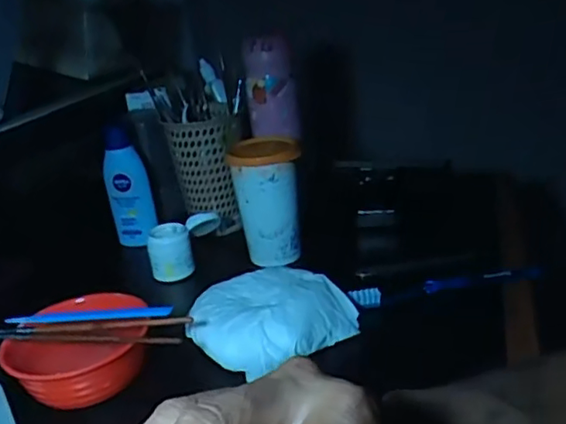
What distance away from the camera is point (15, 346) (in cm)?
46.2

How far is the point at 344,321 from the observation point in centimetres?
49.9

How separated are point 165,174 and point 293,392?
1.790 ft

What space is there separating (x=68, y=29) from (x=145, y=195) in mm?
240

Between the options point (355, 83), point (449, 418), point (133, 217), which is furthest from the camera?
point (355, 83)

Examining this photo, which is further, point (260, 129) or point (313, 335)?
point (260, 129)

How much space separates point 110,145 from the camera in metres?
0.679

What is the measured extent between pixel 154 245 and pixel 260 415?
1.457 ft

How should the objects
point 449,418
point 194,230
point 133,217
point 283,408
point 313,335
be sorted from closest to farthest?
point 283,408 < point 449,418 < point 313,335 < point 194,230 < point 133,217

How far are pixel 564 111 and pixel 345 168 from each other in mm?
455

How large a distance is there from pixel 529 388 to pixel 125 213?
0.519m

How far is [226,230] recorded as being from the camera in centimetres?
73.2

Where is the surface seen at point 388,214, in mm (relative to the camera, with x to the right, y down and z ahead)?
(119, 3, 680)

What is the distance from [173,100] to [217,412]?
23.74 inches

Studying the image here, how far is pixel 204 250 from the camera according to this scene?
0.734 meters

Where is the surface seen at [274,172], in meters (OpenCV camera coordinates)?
(-0.008, -0.038, 0.590)

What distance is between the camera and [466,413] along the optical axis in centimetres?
27.8

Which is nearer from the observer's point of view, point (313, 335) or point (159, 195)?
point (313, 335)

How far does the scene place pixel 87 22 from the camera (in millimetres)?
760

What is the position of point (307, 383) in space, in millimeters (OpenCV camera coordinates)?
(9, 63, 221)

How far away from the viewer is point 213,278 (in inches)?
29.39

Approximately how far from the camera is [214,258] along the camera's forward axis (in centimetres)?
74.0

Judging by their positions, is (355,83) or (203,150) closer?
(203,150)
